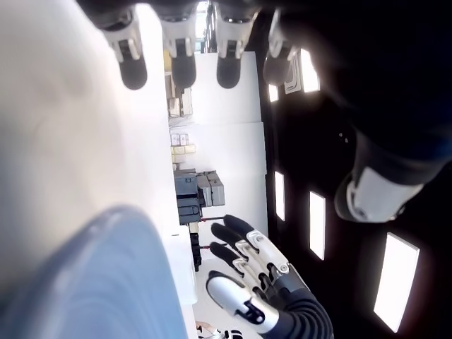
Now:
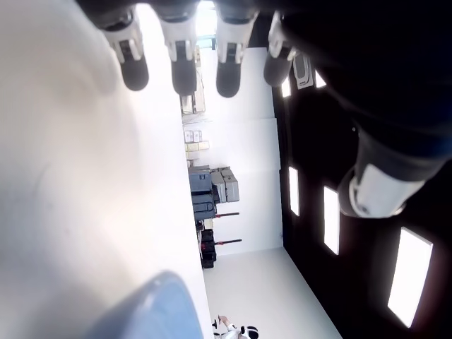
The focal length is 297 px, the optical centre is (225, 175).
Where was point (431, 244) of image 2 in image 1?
[417, 250]
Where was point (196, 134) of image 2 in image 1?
[183, 137]
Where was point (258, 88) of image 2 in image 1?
[246, 93]
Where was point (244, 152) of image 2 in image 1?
[230, 157]
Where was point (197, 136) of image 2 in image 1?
[183, 139]
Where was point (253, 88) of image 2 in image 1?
[241, 92]
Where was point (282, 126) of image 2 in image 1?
[268, 130]
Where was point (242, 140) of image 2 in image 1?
[229, 144]
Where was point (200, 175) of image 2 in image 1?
[186, 178]
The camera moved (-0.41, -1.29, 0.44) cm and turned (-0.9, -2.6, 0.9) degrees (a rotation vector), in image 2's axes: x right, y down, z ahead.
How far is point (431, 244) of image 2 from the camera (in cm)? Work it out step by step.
Match in image 1: (417, 250)
Lens distortion: too large to triangulate
Depth by eye: about 164.2 cm
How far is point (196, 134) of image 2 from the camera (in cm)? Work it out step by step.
Match in image 1: (183, 137)
Lens distortion: small
Corrected for the turn = (183, 137) rotated by (0.9, 2.6, -0.9) degrees = (196, 133)
Disparity in y = 133 - 134 = -1 px, too small to triangulate
Depth by eye: about 384.5 cm
